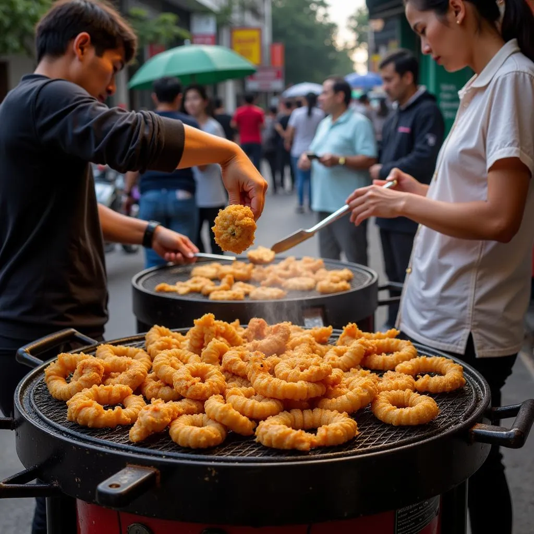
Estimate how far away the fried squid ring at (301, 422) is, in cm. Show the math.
Edges: (255, 431), (357, 428)
True size ≈ 26.0 cm
Apparent size = sqrt((357 - 255)^2 + (431 - 428)^2) = 102 px
Focal length ≈ 640 px
Distance = focal length * true size / apparent size = 640 * 26.0 / 102 = 163.1 cm
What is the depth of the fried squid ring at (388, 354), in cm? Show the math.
Edges: (364, 367), (409, 341)
True size ≈ 18.2 cm
Apparent size = sqrt((409 - 364)^2 + (367 - 341)^2) = 52 px
Distance = focal length * true size / apparent size = 640 * 18.2 / 52 = 224.0 cm
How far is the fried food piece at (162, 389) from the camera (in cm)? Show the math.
Edges: (147, 375), (179, 399)
True size ≈ 12.3 cm
Apparent size = sqrt((179 - 147)^2 + (399 - 375)^2) = 40 px
Distance = focal length * true size / apparent size = 640 * 12.3 / 40 = 196.8 cm
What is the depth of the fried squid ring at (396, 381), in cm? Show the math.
Edges: (377, 383), (414, 381)
True size ≈ 11.6 cm
Apparent size = sqrt((414 - 377)^2 + (383 - 381)^2) = 37 px
Distance = focal length * true size / apparent size = 640 * 11.6 / 37 = 200.6 cm
